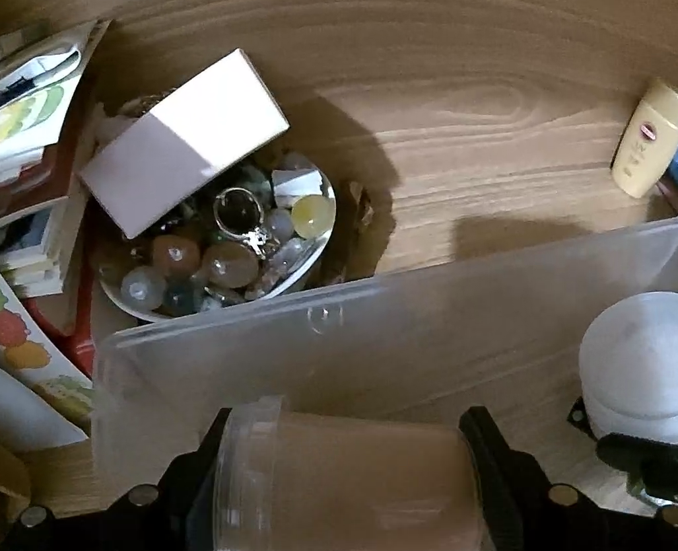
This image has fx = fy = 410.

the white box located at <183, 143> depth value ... 12 centimetres
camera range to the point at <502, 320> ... 15 centimetres
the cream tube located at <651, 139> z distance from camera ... 23 centimetres
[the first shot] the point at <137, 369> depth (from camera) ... 11 centimetres
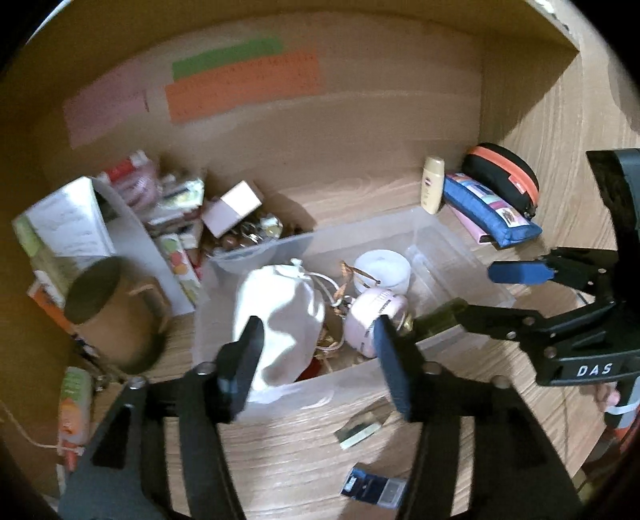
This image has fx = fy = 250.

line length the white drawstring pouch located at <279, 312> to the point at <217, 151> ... 25 centimetres
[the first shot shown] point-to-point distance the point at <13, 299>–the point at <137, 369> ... 5 centimetres
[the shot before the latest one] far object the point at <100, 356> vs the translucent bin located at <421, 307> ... the translucent bin located at <421, 307>
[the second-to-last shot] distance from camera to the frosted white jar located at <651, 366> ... 11 centimetres
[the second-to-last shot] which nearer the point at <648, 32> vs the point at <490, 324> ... the point at <490, 324>
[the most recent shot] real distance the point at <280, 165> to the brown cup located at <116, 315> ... 28 centimetres
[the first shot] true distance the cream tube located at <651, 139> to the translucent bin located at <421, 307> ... 26 centimetres
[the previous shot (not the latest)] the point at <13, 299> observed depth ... 10 centimetres
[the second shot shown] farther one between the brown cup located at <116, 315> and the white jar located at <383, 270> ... the white jar
